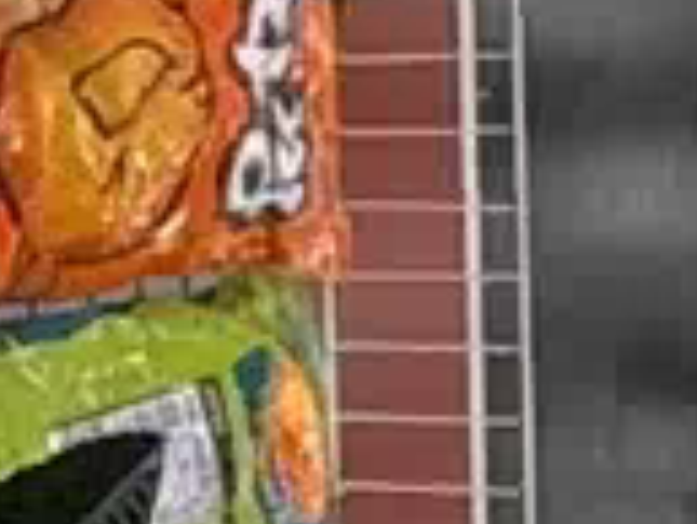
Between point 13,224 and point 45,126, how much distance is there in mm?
22

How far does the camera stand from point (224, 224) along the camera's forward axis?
1.159 feet

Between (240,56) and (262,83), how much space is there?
14 millimetres

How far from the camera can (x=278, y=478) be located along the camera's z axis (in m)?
0.373

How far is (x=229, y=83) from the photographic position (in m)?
0.325

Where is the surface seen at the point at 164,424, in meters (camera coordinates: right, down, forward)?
(-0.045, 0.041, 0.327)

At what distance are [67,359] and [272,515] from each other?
0.304 feet

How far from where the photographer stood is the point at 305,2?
0.360 meters

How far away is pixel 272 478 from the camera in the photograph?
14.51 inches

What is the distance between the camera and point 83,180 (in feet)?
0.949

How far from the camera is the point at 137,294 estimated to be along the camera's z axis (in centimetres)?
35.5

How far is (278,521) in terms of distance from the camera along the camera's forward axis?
0.373 metres

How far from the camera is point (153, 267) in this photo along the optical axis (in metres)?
0.336

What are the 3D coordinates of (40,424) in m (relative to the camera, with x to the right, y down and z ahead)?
(-0.067, 0.036, 0.292)

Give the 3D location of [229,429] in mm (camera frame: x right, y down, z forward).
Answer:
(-31, 46, 350)
